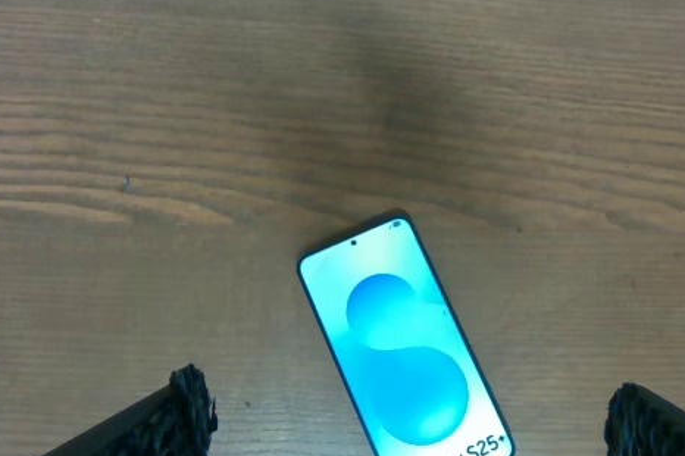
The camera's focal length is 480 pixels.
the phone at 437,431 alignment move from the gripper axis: 2cm right, 14cm down.
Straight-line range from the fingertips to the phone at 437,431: 19cm.
